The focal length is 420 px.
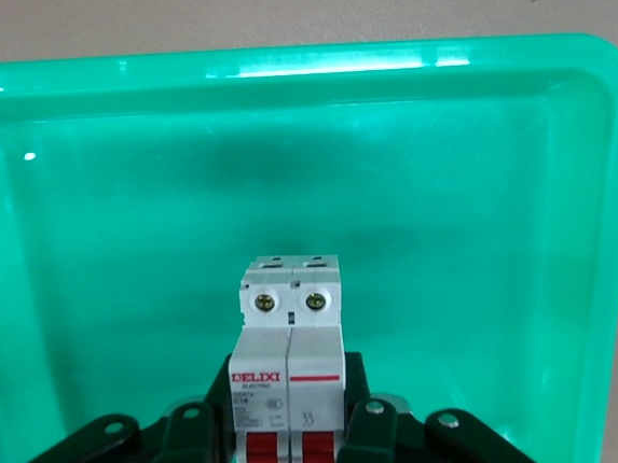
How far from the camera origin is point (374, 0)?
0.196 meters

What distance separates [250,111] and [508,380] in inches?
8.48

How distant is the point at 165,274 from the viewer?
231 millimetres

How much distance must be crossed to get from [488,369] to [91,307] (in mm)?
232

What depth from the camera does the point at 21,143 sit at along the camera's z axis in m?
0.213

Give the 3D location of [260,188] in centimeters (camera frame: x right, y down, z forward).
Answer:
(-2.5, -2.2, 21.9)

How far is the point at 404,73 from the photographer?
0.589ft

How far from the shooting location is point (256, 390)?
5.14 inches

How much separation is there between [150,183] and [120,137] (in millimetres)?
27

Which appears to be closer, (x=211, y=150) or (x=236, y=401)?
(x=236, y=401)

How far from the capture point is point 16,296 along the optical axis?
8.90 inches

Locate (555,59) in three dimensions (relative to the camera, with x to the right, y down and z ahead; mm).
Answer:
(109, -76, 179)

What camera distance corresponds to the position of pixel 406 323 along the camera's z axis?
0.238 m

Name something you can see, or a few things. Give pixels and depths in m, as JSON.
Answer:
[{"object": "circuit breaker", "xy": [290, 356], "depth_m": 0.133}]

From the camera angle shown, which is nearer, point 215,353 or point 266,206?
point 266,206

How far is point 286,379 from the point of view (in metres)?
0.130

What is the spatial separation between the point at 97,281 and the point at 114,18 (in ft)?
0.445

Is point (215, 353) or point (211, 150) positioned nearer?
point (211, 150)
